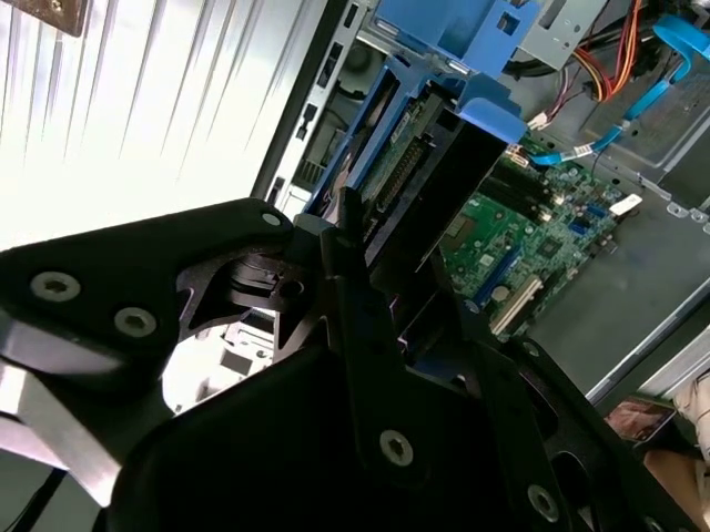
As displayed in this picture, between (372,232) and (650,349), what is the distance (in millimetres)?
380

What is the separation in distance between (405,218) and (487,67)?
0.177 meters

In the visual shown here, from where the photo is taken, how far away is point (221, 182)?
0.477m

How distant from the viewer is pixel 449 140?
11.9 cm

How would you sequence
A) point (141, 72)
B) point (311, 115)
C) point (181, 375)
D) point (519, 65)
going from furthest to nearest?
point (181, 375) > point (141, 72) > point (519, 65) > point (311, 115)

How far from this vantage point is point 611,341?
42.6cm

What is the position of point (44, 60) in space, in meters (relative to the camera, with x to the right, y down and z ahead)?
(-0.299, -0.197, 0.420)

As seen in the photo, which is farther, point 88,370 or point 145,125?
point 145,125

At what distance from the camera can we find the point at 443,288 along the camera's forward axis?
0.128 m

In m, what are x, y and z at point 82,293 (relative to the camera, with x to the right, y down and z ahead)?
(-0.043, 0.005, 0.068)

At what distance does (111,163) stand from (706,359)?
0.779 metres

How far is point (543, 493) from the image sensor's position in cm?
7.2

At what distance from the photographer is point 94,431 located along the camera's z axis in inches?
2.47

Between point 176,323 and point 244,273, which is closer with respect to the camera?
point 176,323

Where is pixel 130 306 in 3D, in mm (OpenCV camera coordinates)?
(-36, 7, 71)

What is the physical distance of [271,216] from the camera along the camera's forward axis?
0.110m

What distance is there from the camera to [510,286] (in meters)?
0.505

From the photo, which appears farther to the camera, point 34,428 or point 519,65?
point 519,65

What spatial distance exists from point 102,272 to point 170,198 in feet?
1.482

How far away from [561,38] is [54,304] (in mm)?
289

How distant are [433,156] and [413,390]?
70 mm

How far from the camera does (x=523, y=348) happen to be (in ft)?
0.393

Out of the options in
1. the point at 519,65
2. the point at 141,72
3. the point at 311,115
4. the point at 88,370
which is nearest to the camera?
the point at 88,370
